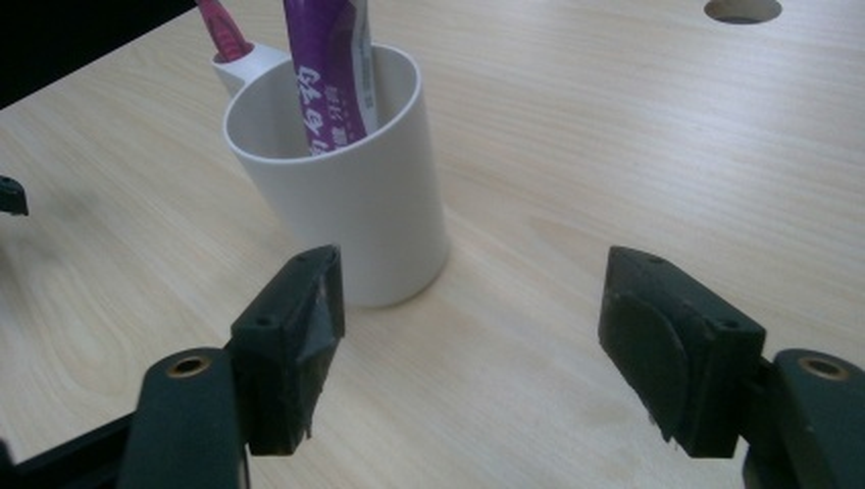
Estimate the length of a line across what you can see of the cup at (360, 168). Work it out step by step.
Physical size ~ 6.5 cm
Opposite edges: (258, 185), (431, 157)
Apparent size = sqrt((431 - 258)**2 + (185 - 157)**2) = 175 px
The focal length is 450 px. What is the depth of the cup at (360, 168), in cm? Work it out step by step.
Depth = focal length * physical size / apparent size = 450 * 6.5 / 175 = 16.7 cm
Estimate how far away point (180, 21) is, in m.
0.500
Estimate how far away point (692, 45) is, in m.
0.313
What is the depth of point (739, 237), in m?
0.209
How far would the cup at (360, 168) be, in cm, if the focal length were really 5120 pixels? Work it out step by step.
Depth = focal length * physical size / apparent size = 5120 * 6.5 / 175 = 190.2 cm
